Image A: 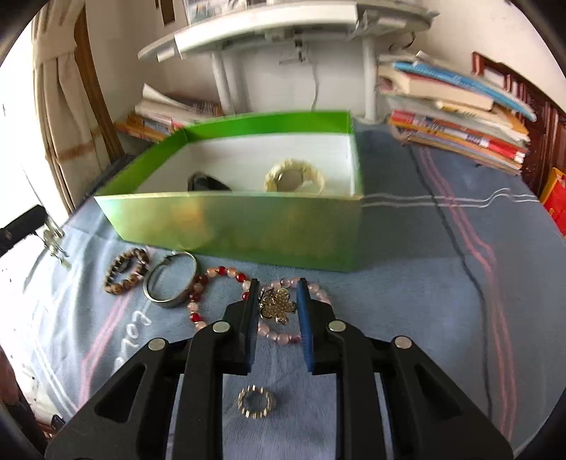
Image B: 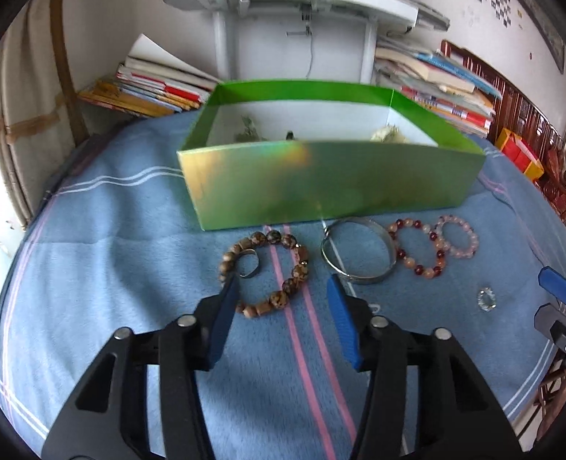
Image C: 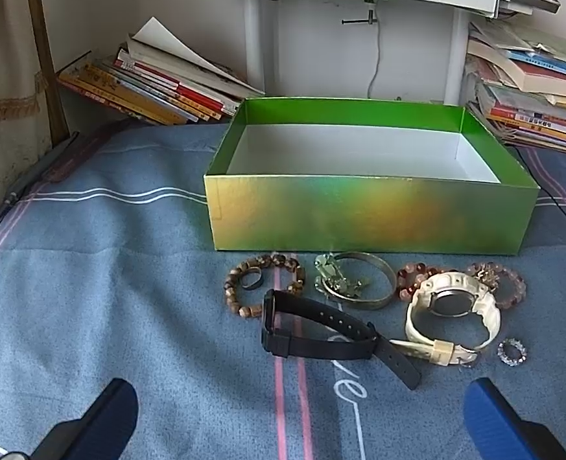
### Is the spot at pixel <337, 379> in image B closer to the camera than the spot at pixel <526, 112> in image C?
Yep.

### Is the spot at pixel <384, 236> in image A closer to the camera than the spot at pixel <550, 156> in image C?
Yep.

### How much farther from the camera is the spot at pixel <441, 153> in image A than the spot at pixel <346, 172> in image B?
12.8 centimetres.

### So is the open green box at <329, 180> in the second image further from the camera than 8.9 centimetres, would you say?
Yep.

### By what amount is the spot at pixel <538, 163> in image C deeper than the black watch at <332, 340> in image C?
Around 21.7 centimetres.

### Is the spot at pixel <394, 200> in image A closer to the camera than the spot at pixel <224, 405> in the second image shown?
Nope.

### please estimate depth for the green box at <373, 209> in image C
Around 30.6 centimetres.

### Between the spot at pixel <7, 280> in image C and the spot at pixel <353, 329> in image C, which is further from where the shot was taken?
The spot at pixel <7, 280> in image C.

